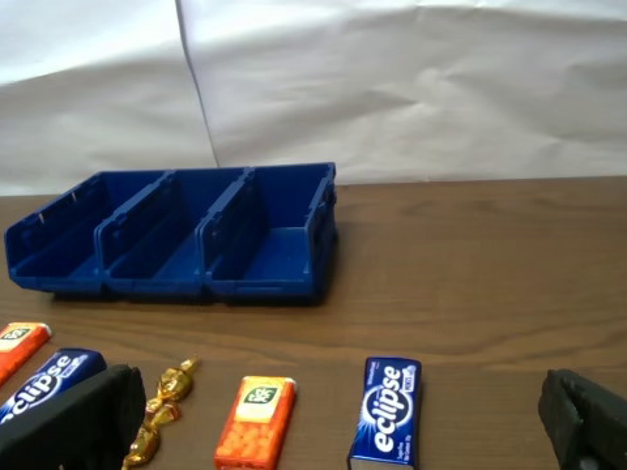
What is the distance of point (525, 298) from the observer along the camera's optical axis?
363 mm

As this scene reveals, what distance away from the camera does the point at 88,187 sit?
51.7cm

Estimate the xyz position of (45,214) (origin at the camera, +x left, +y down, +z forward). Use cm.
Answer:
(27.5, -2.1, 46.0)

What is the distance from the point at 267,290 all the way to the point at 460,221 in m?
0.252

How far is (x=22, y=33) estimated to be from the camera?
61.3 cm

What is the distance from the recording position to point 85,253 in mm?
509

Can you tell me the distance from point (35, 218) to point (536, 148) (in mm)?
591

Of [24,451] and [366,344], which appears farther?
[366,344]

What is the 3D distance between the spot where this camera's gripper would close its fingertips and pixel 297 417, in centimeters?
21.5

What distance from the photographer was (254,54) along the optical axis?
1.815ft

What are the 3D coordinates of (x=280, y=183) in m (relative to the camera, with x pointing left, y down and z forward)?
(0.037, -0.060, 0.501)

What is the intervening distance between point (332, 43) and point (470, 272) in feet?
1.068

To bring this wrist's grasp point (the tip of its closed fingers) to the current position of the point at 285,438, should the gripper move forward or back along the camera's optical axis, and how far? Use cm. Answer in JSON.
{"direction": "forward", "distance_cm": 18.0}

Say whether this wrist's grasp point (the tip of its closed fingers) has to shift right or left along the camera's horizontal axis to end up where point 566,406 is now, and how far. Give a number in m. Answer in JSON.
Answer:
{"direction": "right", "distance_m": 0.041}

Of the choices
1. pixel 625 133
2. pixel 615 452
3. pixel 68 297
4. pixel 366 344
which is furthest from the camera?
pixel 625 133

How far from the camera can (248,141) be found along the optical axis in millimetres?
619

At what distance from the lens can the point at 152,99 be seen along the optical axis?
2.012ft

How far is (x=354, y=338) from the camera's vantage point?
35.0cm

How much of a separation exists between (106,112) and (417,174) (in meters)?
0.455

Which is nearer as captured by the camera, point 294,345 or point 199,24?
point 294,345

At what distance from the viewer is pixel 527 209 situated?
1.637 feet

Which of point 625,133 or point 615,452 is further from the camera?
point 625,133

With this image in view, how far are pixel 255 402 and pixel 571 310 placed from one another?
0.872ft

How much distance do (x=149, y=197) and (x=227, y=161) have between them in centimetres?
19.3

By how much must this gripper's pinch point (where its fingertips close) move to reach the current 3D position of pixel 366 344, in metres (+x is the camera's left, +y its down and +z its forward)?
(-0.035, 0.057, 0.245)

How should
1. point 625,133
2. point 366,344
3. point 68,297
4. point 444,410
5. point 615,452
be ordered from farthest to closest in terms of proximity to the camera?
point 625,133 → point 68,297 → point 366,344 → point 444,410 → point 615,452

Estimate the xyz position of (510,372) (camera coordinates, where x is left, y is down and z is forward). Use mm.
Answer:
(-142, 99, 297)
